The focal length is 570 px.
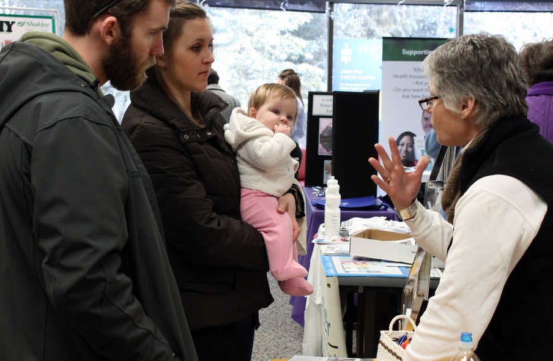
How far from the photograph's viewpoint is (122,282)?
960 millimetres

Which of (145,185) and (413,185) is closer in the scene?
(145,185)

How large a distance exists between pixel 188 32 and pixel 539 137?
0.93 meters

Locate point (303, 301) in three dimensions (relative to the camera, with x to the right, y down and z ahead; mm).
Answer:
(178, 790, 3711)

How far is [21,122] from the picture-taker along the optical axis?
953 millimetres

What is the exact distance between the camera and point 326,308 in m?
2.23

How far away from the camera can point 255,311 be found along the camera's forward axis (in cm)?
165

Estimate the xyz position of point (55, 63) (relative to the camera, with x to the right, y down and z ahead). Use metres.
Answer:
(-0.39, -0.21, 1.00)

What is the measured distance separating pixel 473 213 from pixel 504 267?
0.13 metres

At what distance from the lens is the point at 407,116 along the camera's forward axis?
691cm

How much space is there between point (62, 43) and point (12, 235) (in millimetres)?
362

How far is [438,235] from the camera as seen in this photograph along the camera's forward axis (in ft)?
5.57

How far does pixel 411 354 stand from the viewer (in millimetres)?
1248

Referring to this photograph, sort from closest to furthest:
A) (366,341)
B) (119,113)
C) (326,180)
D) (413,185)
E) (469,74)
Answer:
(469,74), (413,185), (366,341), (326,180), (119,113)

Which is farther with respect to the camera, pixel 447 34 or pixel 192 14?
pixel 447 34

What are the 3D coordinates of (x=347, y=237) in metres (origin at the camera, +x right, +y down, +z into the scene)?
(0.35, 0.28, 2.83)

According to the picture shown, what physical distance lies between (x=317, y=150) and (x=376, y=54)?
4002mm

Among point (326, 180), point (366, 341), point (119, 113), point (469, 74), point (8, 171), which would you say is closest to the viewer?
point (8, 171)

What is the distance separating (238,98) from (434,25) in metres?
2.99

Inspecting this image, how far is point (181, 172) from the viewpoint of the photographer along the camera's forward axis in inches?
56.7

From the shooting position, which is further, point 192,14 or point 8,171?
point 192,14

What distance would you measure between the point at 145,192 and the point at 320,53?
7.25 meters

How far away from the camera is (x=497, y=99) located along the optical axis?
1.31 metres
